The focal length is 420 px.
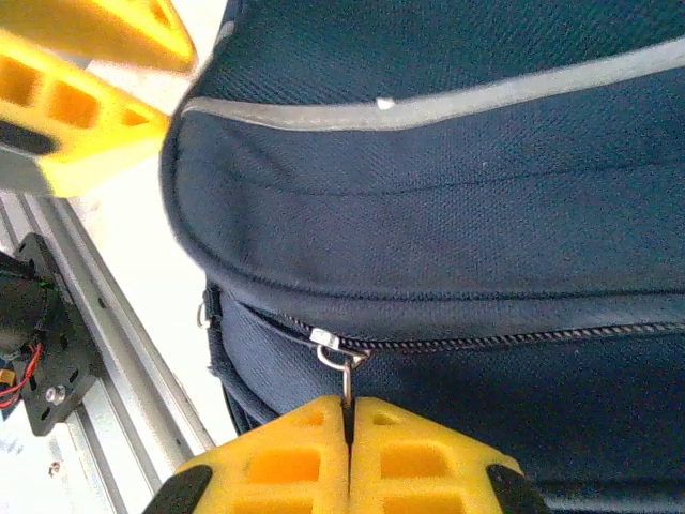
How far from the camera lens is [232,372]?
126 millimetres

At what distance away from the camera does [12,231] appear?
1.460 ft

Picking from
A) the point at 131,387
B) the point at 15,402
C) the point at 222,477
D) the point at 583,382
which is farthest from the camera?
the point at 15,402

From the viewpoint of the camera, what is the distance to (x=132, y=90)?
41.7 cm

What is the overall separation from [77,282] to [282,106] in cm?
30.3

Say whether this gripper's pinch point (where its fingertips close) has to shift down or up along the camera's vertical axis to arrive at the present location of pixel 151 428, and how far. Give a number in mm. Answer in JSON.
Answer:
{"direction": "down", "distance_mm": 69}

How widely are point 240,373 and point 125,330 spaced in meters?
0.22

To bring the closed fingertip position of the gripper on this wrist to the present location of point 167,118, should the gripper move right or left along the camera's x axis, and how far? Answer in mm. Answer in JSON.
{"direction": "left", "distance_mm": 50}

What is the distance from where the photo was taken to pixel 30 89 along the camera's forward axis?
0.316 ft

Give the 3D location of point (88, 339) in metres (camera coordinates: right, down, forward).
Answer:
(-0.192, 0.059, 0.314)

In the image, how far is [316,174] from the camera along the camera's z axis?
0.12 metres

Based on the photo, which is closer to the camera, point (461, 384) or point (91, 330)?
point (461, 384)

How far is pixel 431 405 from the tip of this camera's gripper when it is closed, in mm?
21

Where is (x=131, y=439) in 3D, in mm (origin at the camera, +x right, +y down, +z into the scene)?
(-135, 114, 266)

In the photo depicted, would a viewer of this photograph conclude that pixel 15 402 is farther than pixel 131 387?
Yes

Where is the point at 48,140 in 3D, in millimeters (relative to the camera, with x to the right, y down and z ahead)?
(-67, -28, 95)

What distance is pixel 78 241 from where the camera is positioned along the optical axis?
377mm

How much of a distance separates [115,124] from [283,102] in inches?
1.98

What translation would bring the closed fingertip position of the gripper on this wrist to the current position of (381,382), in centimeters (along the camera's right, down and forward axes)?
(0.9, -0.6, 0.7)

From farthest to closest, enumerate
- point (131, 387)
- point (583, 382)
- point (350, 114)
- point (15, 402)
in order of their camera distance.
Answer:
point (15, 402) > point (131, 387) > point (350, 114) > point (583, 382)

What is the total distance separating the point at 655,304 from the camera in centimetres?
8.3

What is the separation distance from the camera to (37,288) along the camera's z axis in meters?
0.33

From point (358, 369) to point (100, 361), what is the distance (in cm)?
27.6

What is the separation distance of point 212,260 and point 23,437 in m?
0.33

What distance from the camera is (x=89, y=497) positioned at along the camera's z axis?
0.873ft

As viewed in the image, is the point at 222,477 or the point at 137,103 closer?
the point at 222,477

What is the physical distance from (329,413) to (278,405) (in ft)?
0.12
